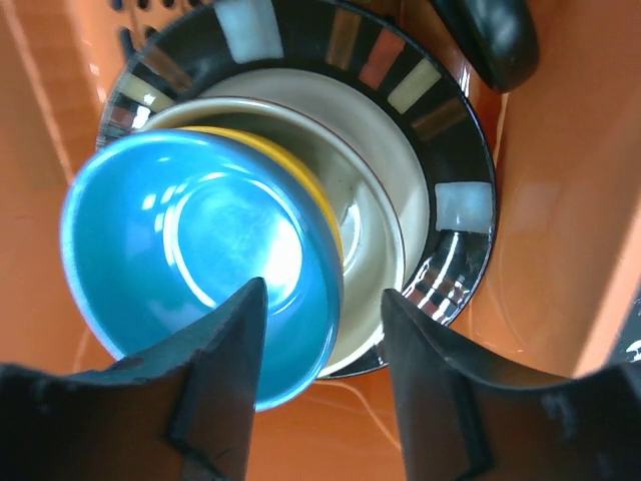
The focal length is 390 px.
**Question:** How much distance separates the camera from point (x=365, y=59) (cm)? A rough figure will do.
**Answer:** 18 cm

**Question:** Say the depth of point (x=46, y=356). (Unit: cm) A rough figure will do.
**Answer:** 23 cm

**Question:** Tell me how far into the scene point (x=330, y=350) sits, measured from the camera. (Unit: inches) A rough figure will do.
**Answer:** 6 in

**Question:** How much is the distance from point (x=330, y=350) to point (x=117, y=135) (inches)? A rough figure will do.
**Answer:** 7 in

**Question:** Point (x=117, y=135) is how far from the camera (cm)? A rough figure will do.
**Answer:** 21 cm

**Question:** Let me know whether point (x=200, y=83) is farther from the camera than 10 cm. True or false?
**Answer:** true

